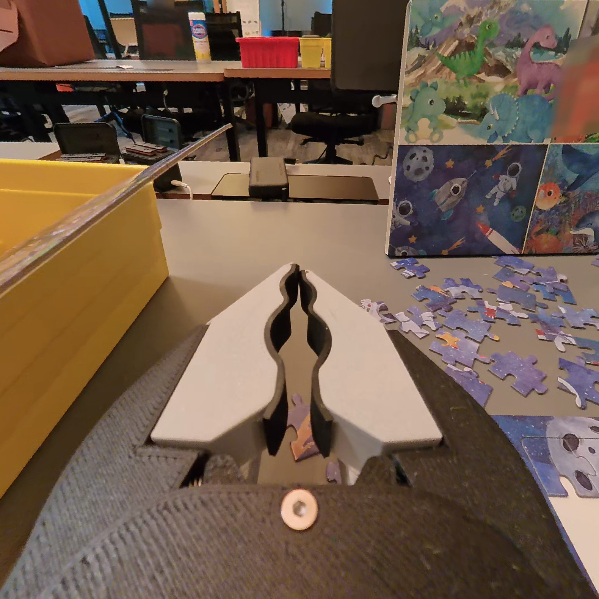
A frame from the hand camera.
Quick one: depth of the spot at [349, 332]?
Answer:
approximately 0.094 m
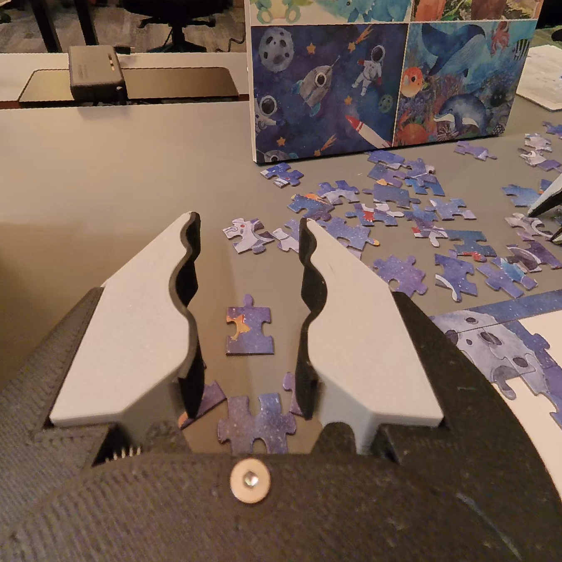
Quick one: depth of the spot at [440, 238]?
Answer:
approximately 0.275 m
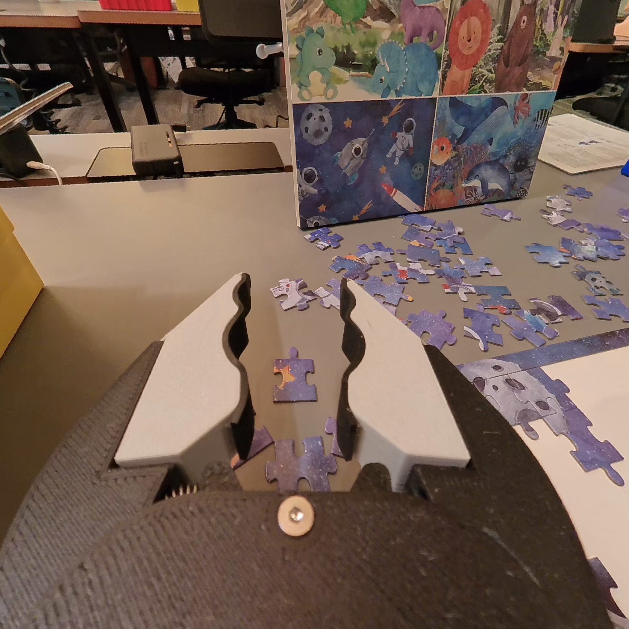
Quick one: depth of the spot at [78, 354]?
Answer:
approximately 0.201 m
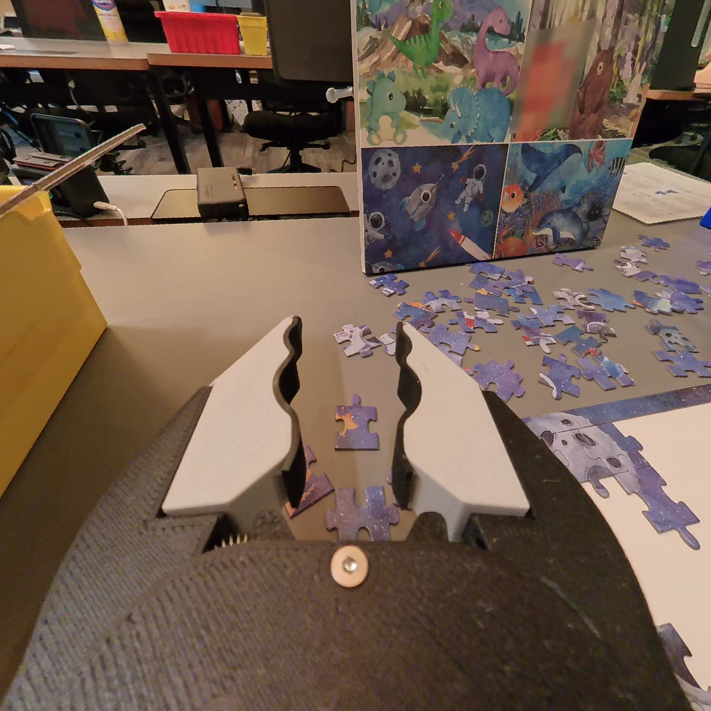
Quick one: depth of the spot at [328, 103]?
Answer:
approximately 1.781 m
